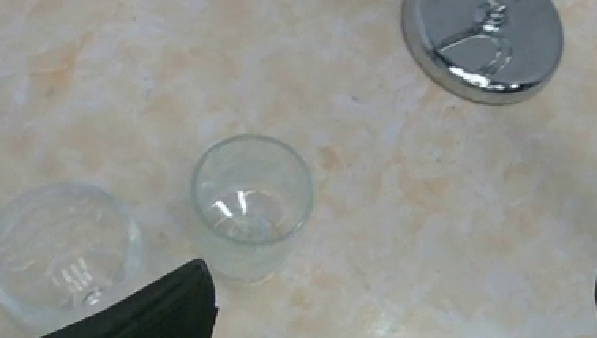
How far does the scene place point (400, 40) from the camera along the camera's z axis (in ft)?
1.91

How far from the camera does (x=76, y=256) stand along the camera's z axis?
32.0 cm

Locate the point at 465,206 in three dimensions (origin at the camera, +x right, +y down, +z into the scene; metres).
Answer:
(0.131, 0.029, 0.523)

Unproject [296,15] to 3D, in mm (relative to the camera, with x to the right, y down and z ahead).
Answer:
(0, -128, 578)

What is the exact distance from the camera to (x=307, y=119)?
1.768ft

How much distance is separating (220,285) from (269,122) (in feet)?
0.43

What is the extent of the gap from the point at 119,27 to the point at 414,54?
0.23 meters

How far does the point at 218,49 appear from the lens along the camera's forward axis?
1.824ft

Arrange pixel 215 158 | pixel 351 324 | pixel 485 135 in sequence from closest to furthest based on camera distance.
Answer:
pixel 215 158
pixel 351 324
pixel 485 135

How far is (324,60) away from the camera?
563 millimetres

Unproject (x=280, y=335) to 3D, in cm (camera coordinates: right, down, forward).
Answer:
(-1.1, 11.3, 46.8)

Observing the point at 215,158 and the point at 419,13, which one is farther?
the point at 419,13

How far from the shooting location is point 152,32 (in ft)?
1.82

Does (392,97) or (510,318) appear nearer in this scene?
(510,318)

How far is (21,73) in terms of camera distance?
0.53 m

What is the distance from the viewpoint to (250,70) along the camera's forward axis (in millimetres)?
551

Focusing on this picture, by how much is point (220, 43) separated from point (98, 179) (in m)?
0.14

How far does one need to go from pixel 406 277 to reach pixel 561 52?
25.4cm

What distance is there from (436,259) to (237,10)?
10.16 inches

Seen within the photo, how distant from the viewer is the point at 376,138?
21.24 inches

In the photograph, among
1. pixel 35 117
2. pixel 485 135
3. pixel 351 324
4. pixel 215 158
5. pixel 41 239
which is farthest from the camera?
pixel 485 135

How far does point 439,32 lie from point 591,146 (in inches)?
6.47

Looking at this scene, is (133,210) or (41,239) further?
(133,210)
